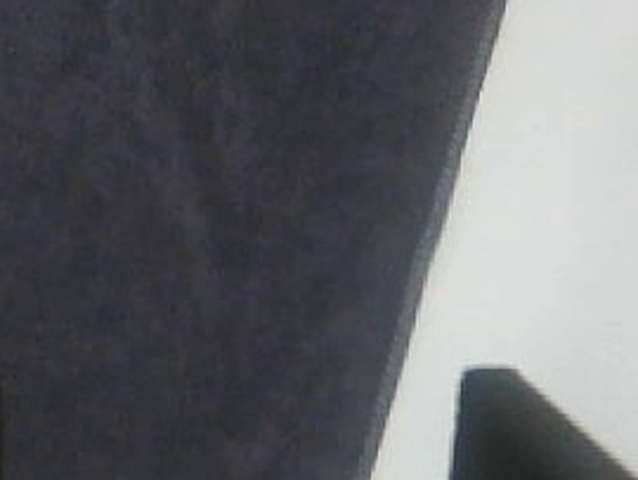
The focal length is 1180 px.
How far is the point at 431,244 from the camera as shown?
0.42m

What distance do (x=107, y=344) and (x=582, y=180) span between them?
7.00 inches

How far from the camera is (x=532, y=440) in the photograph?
10.3 centimetres

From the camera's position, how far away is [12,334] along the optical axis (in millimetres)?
422

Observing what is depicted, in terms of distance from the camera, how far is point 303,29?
1.438 feet

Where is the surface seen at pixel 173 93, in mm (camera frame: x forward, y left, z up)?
(435, 54, 55)

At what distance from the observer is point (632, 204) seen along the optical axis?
0.43 meters

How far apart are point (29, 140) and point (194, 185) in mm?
65

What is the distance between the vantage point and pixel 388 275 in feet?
1.39

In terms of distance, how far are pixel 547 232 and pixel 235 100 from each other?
121 millimetres

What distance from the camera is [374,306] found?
1.381 feet

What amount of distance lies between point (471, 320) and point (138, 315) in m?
0.12

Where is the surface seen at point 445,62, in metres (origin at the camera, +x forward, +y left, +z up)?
(0.435, -0.046, 0.065)

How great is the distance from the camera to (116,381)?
41.8cm

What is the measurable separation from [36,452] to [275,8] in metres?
0.18

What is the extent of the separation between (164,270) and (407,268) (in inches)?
3.42

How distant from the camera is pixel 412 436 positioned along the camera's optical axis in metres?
0.41

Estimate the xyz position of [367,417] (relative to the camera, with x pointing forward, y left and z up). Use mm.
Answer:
(415, -16, -60)
